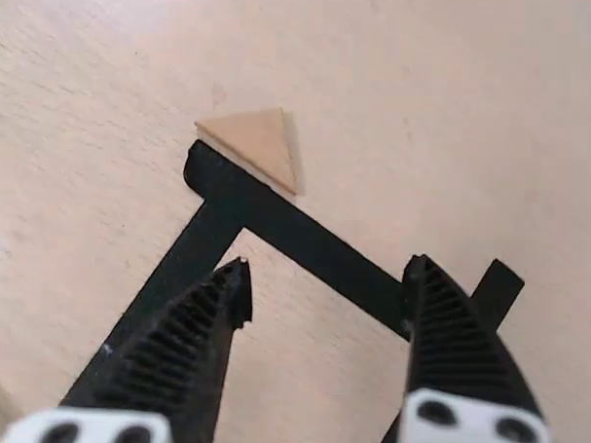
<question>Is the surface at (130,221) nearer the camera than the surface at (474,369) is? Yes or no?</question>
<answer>No</answer>
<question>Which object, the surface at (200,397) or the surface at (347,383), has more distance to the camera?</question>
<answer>The surface at (347,383)</answer>
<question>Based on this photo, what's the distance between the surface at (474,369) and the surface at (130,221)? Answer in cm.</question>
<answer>13.3 cm</answer>
